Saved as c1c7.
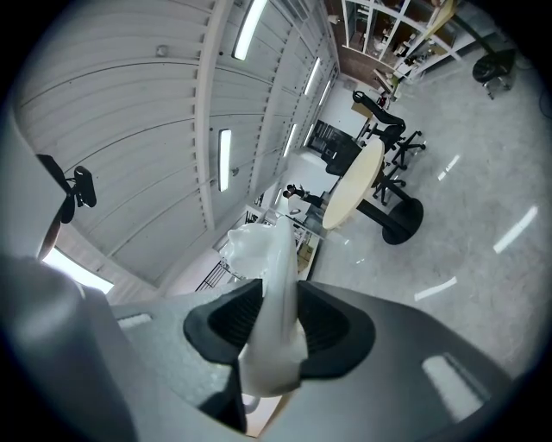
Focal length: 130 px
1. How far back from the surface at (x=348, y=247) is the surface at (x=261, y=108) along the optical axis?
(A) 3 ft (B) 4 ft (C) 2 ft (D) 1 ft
(D) 1 ft
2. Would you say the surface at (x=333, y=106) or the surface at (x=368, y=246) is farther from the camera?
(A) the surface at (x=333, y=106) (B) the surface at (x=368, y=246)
(A) the surface at (x=333, y=106)
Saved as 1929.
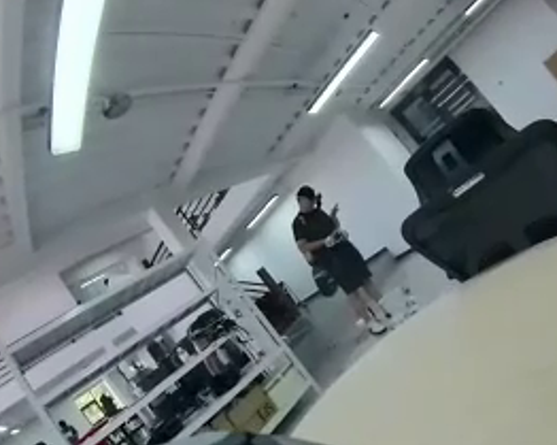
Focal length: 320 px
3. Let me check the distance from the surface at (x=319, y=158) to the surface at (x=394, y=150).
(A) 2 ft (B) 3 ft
(B) 3 ft
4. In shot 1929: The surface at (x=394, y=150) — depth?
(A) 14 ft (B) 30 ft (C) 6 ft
(A) 14 ft
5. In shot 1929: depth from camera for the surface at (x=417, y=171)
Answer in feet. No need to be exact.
2 ft
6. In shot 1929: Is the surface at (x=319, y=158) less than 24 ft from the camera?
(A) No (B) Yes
(B) Yes
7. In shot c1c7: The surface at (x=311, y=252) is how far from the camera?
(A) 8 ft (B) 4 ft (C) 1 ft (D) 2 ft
(A) 8 ft
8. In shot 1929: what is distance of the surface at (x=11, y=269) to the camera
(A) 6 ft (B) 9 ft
(A) 6 ft
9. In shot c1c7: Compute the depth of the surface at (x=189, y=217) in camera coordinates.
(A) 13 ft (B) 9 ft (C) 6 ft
(C) 6 ft
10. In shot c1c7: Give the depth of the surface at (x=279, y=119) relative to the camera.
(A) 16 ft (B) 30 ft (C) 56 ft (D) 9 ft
(D) 9 ft
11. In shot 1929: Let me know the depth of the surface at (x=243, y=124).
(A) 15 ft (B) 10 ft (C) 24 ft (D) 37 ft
(B) 10 ft
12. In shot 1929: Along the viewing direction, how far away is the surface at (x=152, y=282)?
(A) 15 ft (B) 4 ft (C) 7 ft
(C) 7 ft
